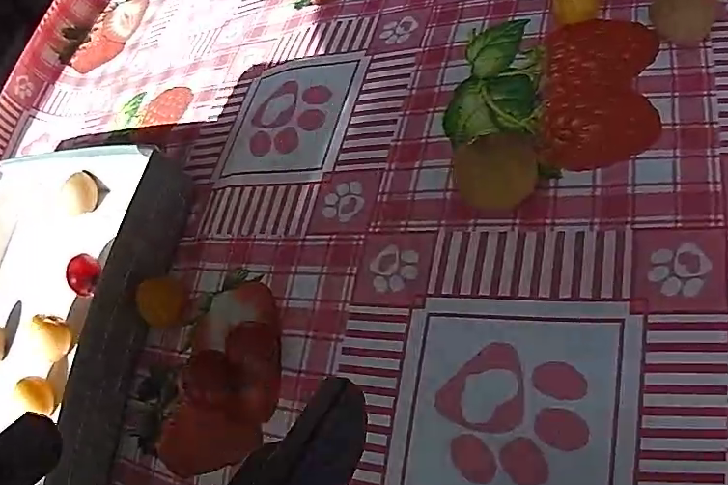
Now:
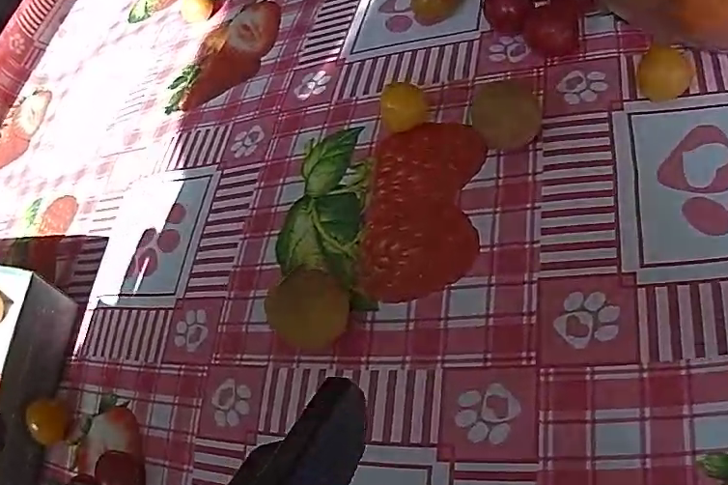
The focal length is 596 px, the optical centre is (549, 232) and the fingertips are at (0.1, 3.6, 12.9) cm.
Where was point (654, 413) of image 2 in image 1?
out of view
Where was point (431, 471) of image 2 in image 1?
[623, 324]
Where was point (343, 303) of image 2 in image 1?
[532, 167]
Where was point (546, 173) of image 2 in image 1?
[717, 67]
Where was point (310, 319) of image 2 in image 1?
[510, 175]
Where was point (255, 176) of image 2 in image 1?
[411, 60]
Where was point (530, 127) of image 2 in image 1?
[702, 27]
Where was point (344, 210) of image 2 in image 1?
[517, 89]
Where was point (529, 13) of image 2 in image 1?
out of view
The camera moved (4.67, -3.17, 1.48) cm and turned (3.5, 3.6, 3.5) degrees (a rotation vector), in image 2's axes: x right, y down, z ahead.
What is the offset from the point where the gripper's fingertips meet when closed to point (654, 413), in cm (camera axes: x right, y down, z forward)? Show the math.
Match in image 1: out of view, so can't triangulate
Depth ≈ 15.5 cm
Right of the camera ≈ 2.8 cm
Down from the camera ≈ 4.9 cm
Offset = (right, down, depth) - fingertips = (2.8, 4.9, 15.5) - (0.1, 3.6, 12.9) = (2.7, 1.3, 2.6) cm
Between the fingers? no
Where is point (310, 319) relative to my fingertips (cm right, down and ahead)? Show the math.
Match in image 1: (510, 175)
Lens distortion: too large to triangulate
Depth ≈ 17.1 cm
Right of the camera ≈ -7.3 cm
Down from the camera ≈ 2.7 cm
Offset = (right, down, depth) - fingertips = (-7.3, 2.7, 17.1) - (0.1, 3.6, 12.9) = (-7.4, -0.9, 4.2) cm
Between the fingers? no
